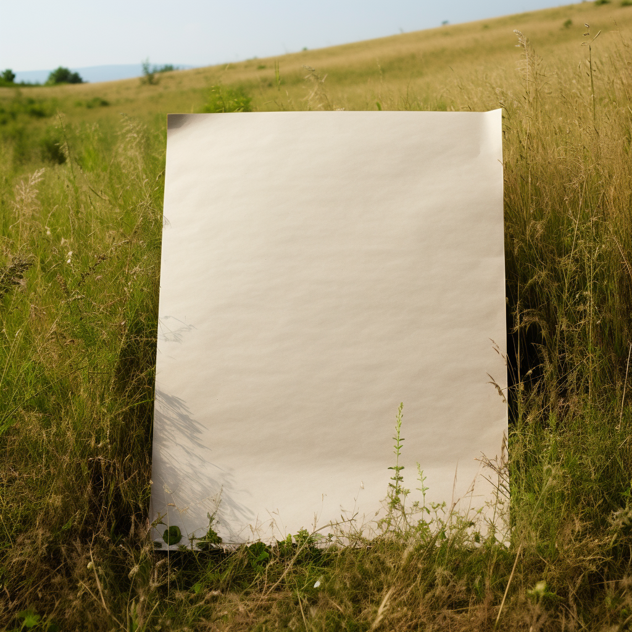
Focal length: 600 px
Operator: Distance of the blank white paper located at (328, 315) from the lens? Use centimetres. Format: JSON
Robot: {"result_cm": 124.7}
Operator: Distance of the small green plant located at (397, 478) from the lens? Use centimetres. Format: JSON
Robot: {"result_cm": 113.4}
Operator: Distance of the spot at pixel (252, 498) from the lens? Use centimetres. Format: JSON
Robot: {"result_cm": 121.3}
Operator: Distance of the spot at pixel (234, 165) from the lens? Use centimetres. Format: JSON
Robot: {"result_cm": 129.2}
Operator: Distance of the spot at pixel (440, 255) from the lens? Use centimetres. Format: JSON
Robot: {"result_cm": 125.5}
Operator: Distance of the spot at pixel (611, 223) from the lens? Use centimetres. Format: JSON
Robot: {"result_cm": 138.3}
